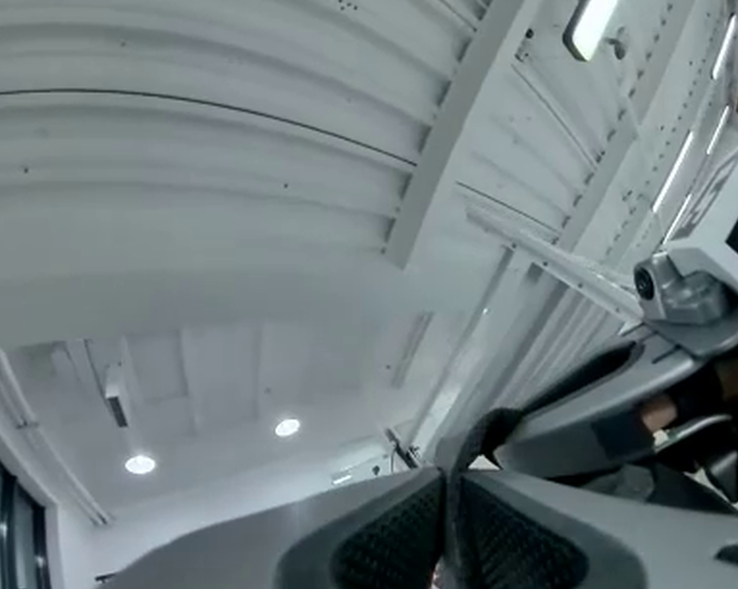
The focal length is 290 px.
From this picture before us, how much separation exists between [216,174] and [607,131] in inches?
121.83

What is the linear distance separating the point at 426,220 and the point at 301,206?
1.887 feet

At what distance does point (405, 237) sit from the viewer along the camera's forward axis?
4.805 feet

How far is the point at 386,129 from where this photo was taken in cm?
128.2

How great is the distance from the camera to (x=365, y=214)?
57.94 inches

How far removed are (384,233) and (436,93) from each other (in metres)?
0.759

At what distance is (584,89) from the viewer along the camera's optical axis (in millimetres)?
1587

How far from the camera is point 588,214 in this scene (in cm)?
233.7

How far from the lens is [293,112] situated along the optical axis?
1080mm

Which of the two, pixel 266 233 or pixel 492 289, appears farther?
pixel 266 233

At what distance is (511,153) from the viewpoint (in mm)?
1670

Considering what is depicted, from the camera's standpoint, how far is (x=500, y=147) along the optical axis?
1.597 metres

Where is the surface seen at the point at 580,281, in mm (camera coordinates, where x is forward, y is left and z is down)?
(303, -263, -23)

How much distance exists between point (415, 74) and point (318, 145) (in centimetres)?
54.4

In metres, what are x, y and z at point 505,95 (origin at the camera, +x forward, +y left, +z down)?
(1.394, -0.707, -1.177)

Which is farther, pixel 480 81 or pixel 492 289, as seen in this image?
pixel 480 81

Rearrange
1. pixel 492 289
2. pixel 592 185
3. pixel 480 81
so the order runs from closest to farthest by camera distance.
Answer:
pixel 492 289
pixel 480 81
pixel 592 185

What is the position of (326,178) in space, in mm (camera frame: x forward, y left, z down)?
(1286, 197, -510)

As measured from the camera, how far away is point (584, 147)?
197.8 centimetres

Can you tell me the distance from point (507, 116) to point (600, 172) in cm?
161.2

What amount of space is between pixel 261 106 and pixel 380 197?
2.228 feet

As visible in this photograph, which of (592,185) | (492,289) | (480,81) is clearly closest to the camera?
(492,289)

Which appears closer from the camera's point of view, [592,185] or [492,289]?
[492,289]
